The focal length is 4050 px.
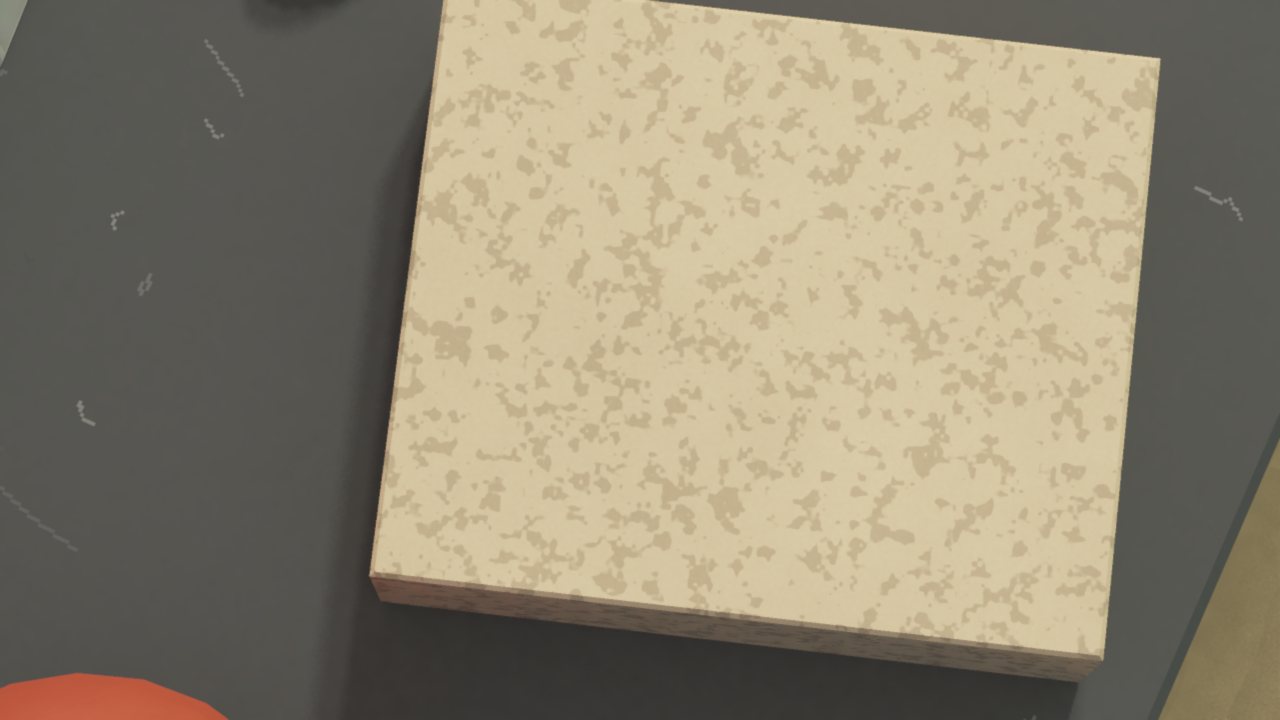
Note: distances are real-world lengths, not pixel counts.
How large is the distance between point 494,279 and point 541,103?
32 mm

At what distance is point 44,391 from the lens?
718 millimetres

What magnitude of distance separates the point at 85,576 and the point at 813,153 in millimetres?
148

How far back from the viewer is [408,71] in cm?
72.9

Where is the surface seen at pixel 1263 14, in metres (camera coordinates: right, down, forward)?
(0.113, -0.062, 0.732)

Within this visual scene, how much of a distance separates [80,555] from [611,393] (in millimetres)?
103

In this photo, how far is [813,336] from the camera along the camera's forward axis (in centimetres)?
68.4

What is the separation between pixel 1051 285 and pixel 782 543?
0.06m

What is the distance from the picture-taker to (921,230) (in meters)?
0.69

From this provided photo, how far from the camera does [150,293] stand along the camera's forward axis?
2.366 feet

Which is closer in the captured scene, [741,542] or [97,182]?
[741,542]

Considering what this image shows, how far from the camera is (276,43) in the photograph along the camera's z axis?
2.393ft

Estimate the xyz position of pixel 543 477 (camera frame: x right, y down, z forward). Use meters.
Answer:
(-0.016, 0.020, 0.679)

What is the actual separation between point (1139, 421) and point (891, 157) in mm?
70

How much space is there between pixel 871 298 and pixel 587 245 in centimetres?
4.9

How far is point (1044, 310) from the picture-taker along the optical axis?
685 mm

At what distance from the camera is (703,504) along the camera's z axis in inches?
26.72

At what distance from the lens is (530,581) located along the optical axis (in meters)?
0.68

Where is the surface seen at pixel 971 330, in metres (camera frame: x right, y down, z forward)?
(0.056, -0.005, 0.684)
